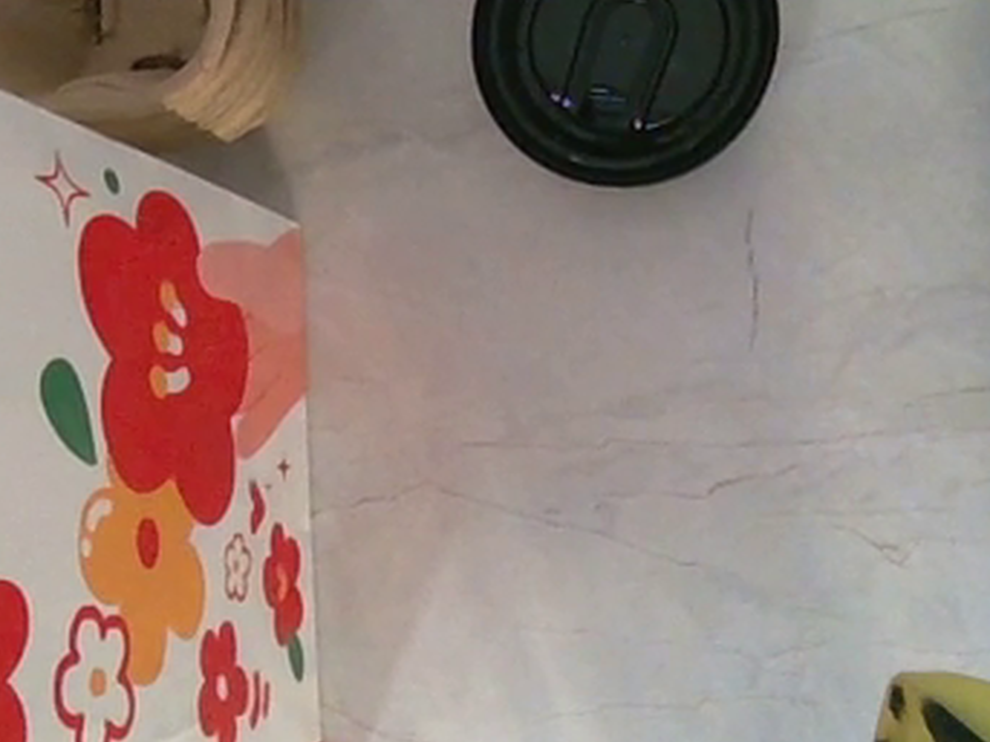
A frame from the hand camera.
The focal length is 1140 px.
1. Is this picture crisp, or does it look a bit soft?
It looks a bit soft and slightly blurry, with fine details smoothed out.
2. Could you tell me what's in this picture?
A pale, veined surface holds a white item printed with red and orange flowers, a round black lid at the top, a tan object with ragged layers in one corner and a bit of something yellow and black in another.
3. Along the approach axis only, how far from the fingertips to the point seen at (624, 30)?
28.6 cm forward.
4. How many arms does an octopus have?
An octopus has eight arms.
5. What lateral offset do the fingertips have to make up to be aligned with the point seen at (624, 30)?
6.6 cm right or so.
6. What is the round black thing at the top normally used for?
Covering a cup or container
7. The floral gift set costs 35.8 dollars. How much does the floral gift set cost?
The floral gift set costs 35.8 dollars.
